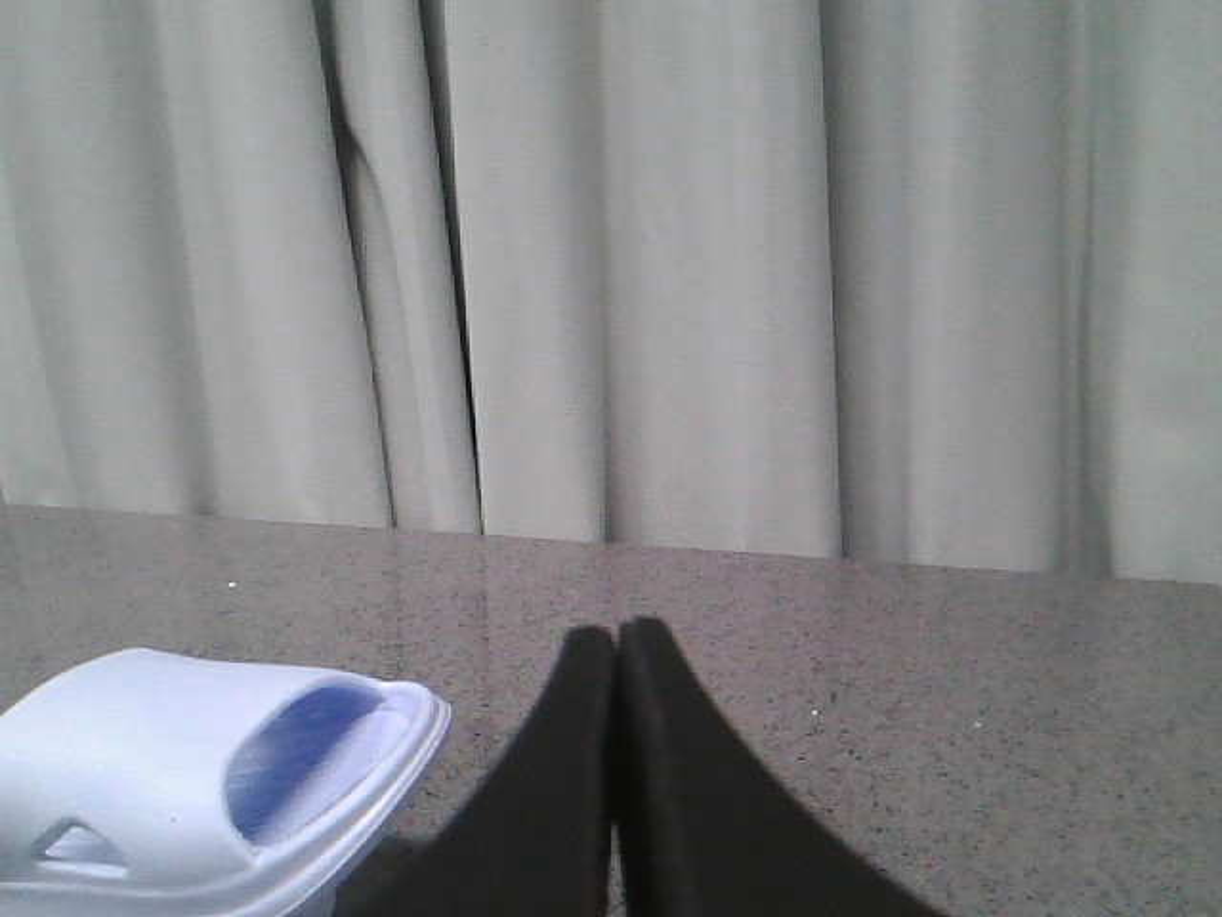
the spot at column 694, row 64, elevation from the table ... 12.7 inches.
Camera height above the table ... 9.4 inches.
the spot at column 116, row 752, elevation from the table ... 3.8 inches.
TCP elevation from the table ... 7.0 inches.
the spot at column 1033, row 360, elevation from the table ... 5.4 inches.
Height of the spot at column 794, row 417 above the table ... 3.9 inches.
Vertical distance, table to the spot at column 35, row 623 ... 0.0 inches.
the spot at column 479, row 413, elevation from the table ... 3.7 inches.
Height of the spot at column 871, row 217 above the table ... 8.9 inches.
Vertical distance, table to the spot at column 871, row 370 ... 5.0 inches.
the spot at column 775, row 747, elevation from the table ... 0.0 inches.
